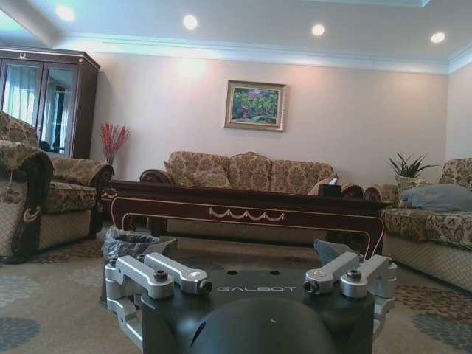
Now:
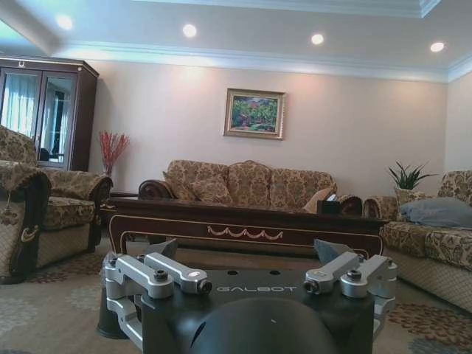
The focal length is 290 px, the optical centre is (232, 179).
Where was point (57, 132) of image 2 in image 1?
[58, 124]
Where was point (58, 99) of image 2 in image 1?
[59, 91]
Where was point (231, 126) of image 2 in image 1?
[232, 118]
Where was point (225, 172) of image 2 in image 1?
[226, 164]
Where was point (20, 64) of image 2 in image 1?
[21, 55]
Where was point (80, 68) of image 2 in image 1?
[80, 59]
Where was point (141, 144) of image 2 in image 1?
[142, 136]
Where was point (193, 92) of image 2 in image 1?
[194, 84]
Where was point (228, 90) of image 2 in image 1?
[229, 82]
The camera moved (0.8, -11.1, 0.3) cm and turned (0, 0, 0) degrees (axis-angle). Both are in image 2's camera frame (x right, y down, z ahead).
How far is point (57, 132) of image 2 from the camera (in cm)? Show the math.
Match in image 1: (58, 124)
Lens distortion: small
With the camera's turn undone = (58, 124) rotated by (0, 0, 0) degrees = (58, 124)
Parallax in y = 124 - 132 = -8 px, too small to triangulate
Estimated depth ~ 359.7 cm
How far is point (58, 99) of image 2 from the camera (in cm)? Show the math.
Match in image 1: (59, 91)
Lens distortion: small
With the camera's turn undone = (59, 91) rotated by (0, 0, 0) degrees = (59, 91)
Parallax in y = 91 - 99 = -8 px, too small to triangulate
Estimated depth ~ 361.0 cm
